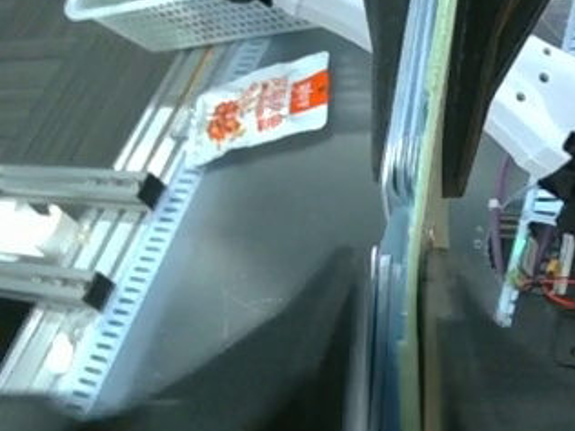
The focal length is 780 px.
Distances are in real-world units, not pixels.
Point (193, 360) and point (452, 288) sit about 575 mm from each other.
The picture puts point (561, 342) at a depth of 513 mm.
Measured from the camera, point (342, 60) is 781 mm away.
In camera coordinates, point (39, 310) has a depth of 796 mm.
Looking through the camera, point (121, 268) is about 776 mm away.
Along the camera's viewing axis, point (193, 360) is 674 mm out.
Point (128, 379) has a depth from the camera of 698 mm.
